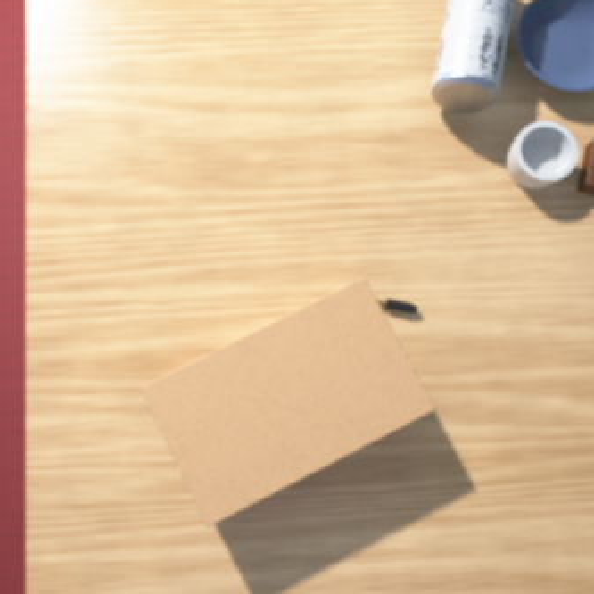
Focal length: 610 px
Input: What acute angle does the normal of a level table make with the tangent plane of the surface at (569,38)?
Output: around 90 deg
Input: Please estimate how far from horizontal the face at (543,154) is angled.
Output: around 1 deg
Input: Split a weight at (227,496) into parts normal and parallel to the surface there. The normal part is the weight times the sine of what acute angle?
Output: around 90 deg
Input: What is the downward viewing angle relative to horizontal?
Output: around 77 deg
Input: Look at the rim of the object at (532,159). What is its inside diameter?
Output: around 4cm
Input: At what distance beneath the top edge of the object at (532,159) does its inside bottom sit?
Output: around 2cm
